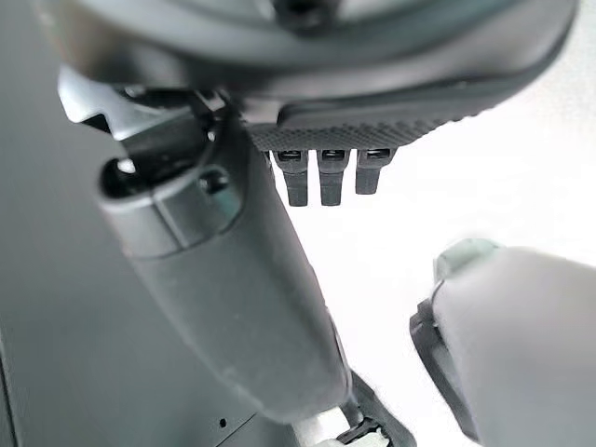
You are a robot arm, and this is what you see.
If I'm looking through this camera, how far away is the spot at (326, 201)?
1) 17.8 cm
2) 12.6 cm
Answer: 1)
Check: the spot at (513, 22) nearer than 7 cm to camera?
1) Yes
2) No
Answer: 1)
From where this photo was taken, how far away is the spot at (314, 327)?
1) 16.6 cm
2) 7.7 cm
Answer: 2)
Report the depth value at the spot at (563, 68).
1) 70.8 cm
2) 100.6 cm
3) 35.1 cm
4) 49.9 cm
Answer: 3)
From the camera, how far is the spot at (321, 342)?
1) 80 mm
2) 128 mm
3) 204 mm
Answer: 1)
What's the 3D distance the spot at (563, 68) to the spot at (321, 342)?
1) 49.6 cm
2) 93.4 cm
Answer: 1)
